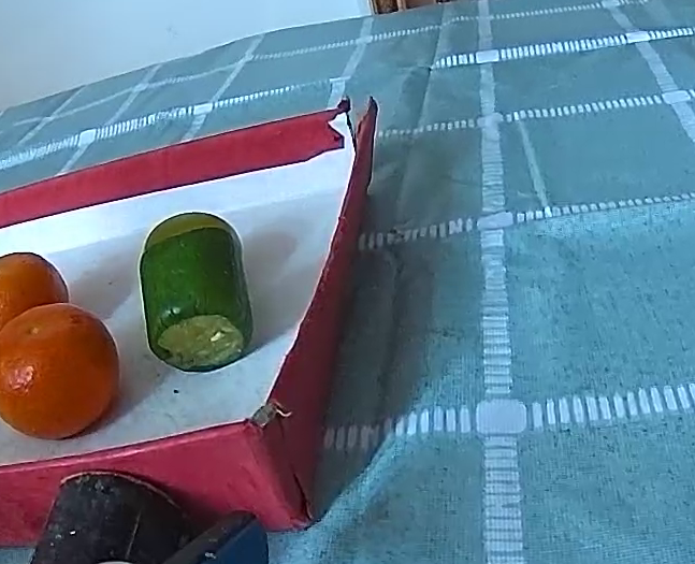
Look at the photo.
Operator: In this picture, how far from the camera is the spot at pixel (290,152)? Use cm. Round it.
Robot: 33 cm
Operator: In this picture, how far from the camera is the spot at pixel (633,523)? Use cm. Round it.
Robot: 16 cm
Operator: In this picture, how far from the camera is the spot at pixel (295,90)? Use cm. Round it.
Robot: 48 cm
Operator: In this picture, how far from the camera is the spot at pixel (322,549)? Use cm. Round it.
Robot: 18 cm
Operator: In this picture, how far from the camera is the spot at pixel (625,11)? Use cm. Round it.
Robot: 49 cm
